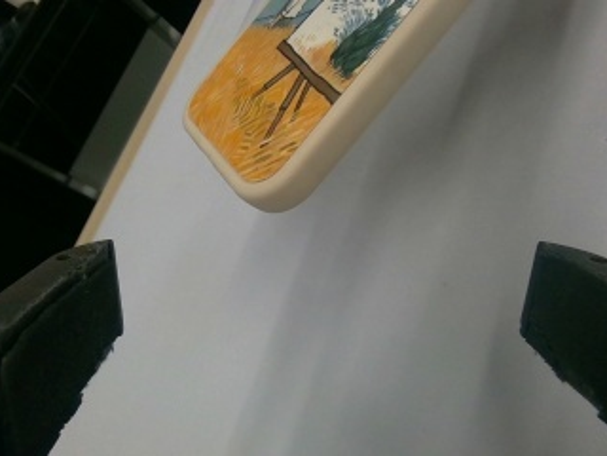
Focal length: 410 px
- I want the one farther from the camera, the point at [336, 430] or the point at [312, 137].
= point at [336, 430]
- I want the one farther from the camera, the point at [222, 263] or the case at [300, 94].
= point at [222, 263]
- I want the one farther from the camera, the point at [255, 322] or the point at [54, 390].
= point at [255, 322]
